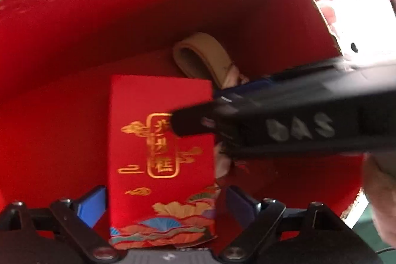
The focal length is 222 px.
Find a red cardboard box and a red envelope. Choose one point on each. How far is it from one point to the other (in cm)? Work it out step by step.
Red cardboard box: at (45, 35), depth ≈ 10.5 cm
Red envelope: at (161, 151), depth ≈ 15.3 cm
Offset across the image ≈ 9.6 cm
Depth offset = 15.3 - 10.5 = 4.8 cm
Distance = sqrt(offset across the image^2 + depth offset^2) = sqrt(9.6^2 + 4.8^2) = 10.7 cm
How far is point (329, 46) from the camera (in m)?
0.142
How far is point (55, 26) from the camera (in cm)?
10.1
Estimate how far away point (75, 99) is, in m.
0.182
